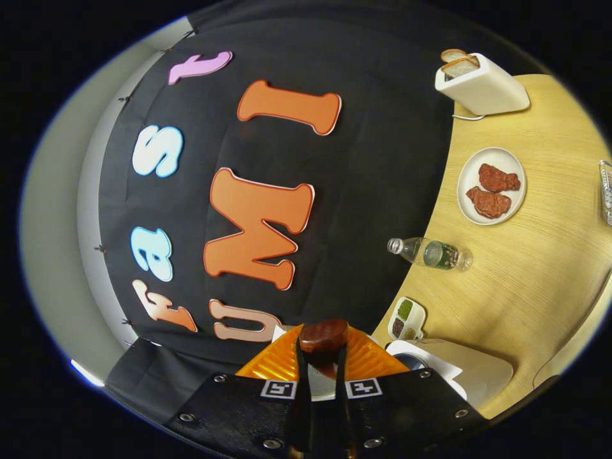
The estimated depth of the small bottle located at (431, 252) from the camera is 34.9 cm.
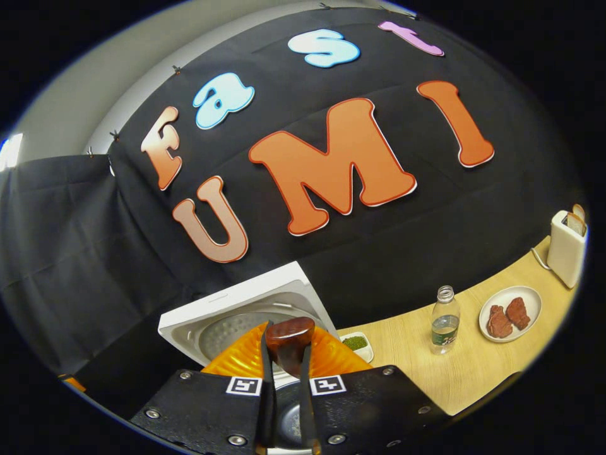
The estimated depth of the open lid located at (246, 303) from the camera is 19.9 cm.
